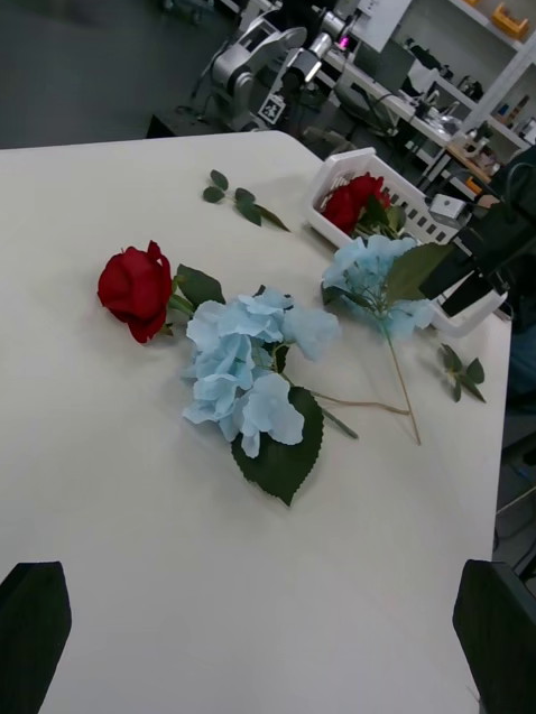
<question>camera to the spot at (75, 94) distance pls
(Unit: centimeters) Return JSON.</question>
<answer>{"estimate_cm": 241.1}</answer>
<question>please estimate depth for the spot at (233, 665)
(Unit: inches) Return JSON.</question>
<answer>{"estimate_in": 11.3}</answer>
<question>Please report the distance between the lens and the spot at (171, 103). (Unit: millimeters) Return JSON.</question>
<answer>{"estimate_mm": 2952}</answer>
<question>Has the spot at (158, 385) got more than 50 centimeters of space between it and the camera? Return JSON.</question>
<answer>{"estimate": false}</answer>
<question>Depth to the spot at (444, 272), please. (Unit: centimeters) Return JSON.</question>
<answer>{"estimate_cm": 50.6}</answer>
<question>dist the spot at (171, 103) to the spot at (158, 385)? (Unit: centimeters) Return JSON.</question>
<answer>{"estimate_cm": 313.8}</answer>
